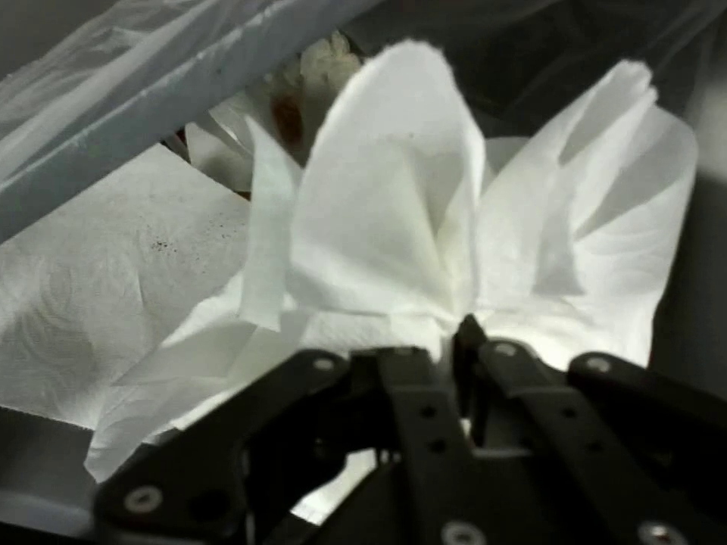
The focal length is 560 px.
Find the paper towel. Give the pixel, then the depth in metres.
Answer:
[393, 203], 0.142 metres

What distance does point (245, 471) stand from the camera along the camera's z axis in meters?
0.092

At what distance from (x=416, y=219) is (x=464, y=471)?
0.074m

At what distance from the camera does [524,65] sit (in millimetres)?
256

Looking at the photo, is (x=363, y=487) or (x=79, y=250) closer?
(x=363, y=487)

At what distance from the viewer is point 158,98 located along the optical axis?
0.142 meters

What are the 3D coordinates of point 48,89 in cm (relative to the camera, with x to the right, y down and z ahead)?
(-9.8, -5.7, 16.7)

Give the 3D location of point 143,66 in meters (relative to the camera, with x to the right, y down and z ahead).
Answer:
(-0.058, -0.054, 0.142)

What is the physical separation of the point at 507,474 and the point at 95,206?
0.264 m

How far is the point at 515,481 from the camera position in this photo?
91 millimetres

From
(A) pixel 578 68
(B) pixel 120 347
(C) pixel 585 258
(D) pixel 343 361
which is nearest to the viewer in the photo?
(D) pixel 343 361

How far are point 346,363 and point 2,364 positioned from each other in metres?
0.228

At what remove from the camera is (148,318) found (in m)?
0.320

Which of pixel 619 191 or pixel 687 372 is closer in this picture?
pixel 619 191

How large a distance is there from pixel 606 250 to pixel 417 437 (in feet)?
0.320

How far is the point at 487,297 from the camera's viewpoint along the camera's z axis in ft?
0.492

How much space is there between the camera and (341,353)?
0.136m

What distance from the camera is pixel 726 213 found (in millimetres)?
251

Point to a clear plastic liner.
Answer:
(60, 144)
